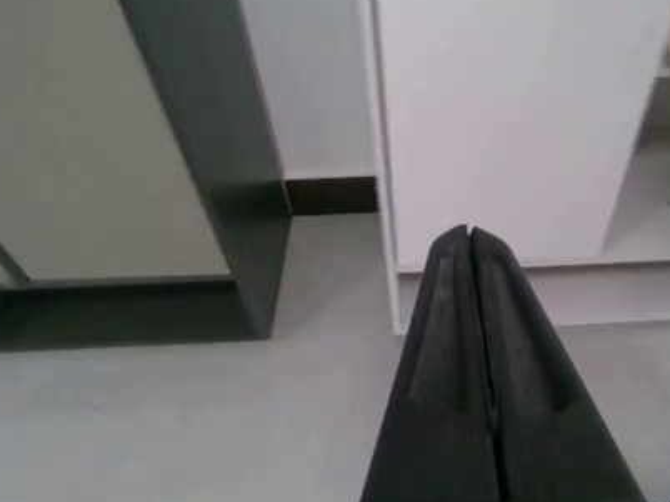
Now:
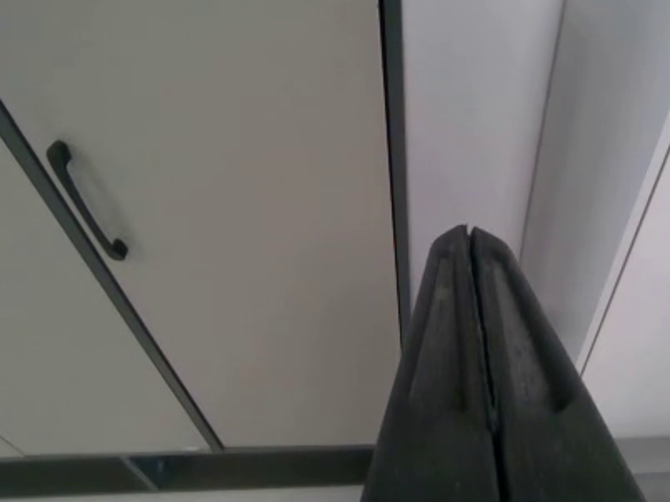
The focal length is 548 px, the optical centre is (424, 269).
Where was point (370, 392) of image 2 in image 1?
[152, 189]
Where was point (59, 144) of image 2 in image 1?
out of view
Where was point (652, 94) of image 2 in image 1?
out of view
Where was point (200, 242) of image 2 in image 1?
out of view
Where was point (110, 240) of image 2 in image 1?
out of view
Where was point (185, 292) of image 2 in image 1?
out of view
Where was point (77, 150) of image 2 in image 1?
out of view
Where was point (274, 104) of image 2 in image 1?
out of view
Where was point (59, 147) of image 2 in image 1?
out of view
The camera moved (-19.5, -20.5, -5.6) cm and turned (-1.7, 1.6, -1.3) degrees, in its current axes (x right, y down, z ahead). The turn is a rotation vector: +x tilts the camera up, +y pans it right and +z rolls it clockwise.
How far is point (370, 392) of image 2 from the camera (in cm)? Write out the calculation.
Same point in image 1: (152, 189)
Lens distortion: small
With the camera's turn undone = (152, 189) rotated by (1.7, -1.6, 1.3) degrees = (133, 165)
Parallax in x = 133 − 370 = -237 px
Pixels from centre = 133 − 424 = -291 px
Depth = (focal length × move right − pixels from centre × move ahead) / parallax = (548 × (-19.5) − (-291) × (-5.6)) / (-237) = (-10686 − 1629.6) / (-237) = -12315.6 / (-237) = 52.0 cm
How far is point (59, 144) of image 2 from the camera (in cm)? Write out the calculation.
Same point in image 1: out of view, so can't triangulate
Estimated depth ≈ 30.1 cm
